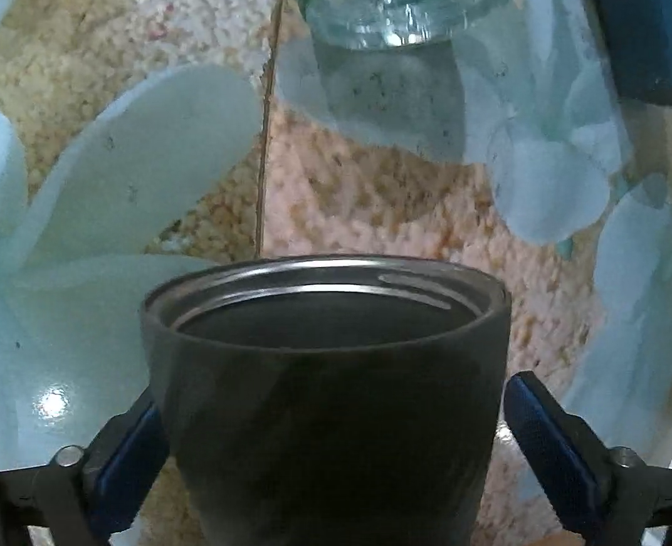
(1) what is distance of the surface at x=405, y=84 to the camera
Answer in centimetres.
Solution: Around 12.4 centimetres.
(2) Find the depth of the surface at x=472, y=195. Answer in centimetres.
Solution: Maybe 13.4 centimetres.
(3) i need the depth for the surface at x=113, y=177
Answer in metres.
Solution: I'd say 0.110 metres.
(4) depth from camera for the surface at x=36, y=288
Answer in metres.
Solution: About 0.109 metres from the camera.
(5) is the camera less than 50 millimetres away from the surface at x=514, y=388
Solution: no
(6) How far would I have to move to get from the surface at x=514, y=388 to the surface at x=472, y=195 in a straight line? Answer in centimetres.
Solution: They're about 7.1 centimetres apart.
